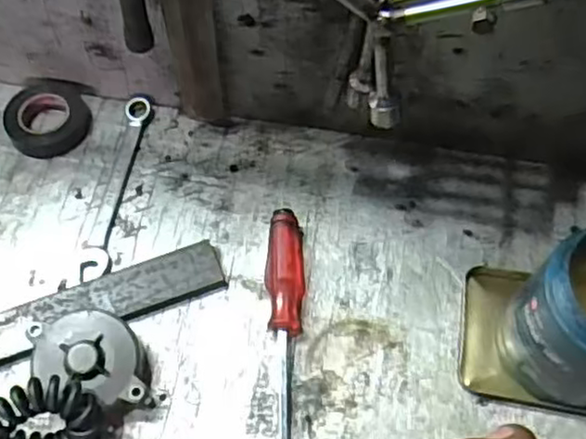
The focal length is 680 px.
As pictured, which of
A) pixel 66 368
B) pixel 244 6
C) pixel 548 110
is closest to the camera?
pixel 66 368

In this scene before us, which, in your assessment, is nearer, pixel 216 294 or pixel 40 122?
pixel 216 294

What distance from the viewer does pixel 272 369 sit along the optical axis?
475 millimetres

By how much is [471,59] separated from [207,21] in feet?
0.615

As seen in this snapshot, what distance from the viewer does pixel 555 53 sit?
0.475m

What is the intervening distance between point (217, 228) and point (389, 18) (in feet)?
0.797

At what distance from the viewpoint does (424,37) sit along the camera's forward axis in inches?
18.99

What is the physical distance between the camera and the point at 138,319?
0.490 meters

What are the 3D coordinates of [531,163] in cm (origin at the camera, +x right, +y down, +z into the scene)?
(19.4, -4.5, 57.8)

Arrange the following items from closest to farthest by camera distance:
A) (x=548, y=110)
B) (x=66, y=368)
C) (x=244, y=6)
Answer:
(x=66, y=368)
(x=244, y=6)
(x=548, y=110)

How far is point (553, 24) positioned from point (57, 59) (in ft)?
1.242

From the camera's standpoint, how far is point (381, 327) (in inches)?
19.50

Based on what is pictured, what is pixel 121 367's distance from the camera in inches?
17.66

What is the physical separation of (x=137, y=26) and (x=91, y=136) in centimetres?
15.9

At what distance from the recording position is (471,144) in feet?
1.937

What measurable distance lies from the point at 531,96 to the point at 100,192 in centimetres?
33.7

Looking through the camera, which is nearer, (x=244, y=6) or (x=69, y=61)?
(x=244, y=6)

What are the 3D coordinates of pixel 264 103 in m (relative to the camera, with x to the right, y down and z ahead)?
(-0.025, -0.098, 0.583)

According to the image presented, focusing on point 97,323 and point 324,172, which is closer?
point 97,323

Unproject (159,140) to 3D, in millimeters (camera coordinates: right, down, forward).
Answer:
(-114, -67, 578)

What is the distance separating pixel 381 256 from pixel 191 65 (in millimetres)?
207

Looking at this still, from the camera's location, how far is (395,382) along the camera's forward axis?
47.4 centimetres

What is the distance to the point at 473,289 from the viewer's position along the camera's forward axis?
512 millimetres
